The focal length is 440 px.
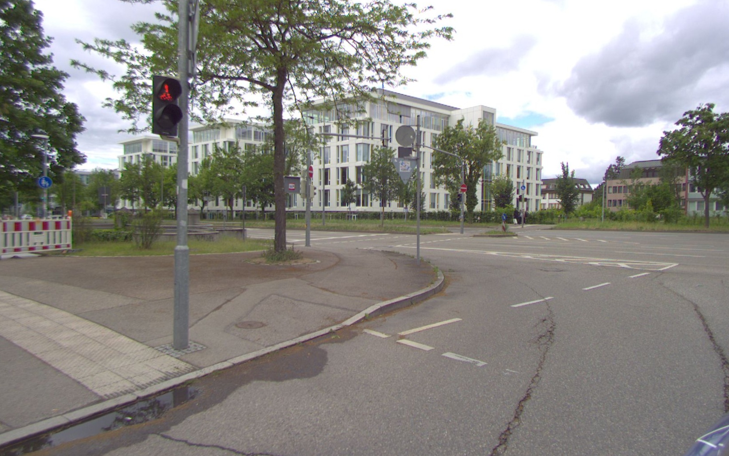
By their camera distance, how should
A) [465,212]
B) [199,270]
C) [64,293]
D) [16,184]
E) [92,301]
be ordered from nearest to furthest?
[92,301], [64,293], [199,270], [16,184], [465,212]

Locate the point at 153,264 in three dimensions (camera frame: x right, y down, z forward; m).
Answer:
(-5.14, 0.85, 10.70)

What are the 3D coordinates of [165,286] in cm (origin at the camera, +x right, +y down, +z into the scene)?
(-357, 100, 787)

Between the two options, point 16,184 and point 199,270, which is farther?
point 16,184

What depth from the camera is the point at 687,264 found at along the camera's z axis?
1410 centimetres

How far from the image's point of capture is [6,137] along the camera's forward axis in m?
21.0

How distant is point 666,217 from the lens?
3952cm

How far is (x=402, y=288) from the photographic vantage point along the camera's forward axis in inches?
329

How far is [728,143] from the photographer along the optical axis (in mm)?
30818

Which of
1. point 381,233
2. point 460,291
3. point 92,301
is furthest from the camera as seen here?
point 381,233

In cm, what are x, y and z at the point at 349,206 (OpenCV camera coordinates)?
(-248, -328, 7170)

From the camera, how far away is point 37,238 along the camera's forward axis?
58.1 feet

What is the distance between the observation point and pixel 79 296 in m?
6.81

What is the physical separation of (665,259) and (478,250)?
6567 millimetres

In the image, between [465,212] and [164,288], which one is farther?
[465,212]

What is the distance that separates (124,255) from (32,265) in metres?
2.77

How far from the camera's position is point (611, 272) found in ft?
40.3

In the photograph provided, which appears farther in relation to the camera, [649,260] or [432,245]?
[432,245]

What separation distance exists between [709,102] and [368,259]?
3285 centimetres

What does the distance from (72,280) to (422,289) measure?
21.7 feet

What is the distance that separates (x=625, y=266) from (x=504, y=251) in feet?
17.3

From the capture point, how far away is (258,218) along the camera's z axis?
74655 millimetres

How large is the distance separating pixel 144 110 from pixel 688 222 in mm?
38206
